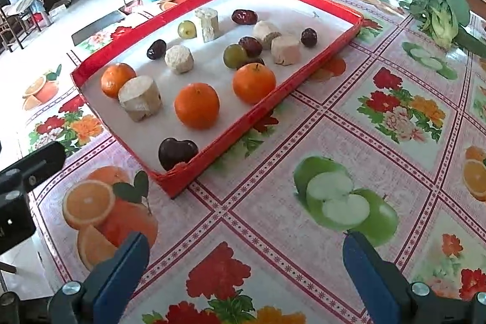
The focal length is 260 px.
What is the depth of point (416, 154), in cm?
18.7
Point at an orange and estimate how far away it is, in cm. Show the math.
Location: (197, 103)
Endpoints: (196, 82), (196, 128)
Size in pixels = 128 - 82 = 46 px
Physical size ≈ 3.6 cm
Distance from the camera = focal length × physical size / size in pixels = 260 × 3.6 / 46 = 20.3 cm
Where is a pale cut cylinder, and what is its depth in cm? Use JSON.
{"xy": [139, 97], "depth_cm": 19.1}
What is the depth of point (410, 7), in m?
0.31
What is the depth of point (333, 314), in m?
0.13
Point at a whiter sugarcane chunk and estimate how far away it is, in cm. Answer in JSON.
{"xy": [204, 16], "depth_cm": 24.5}
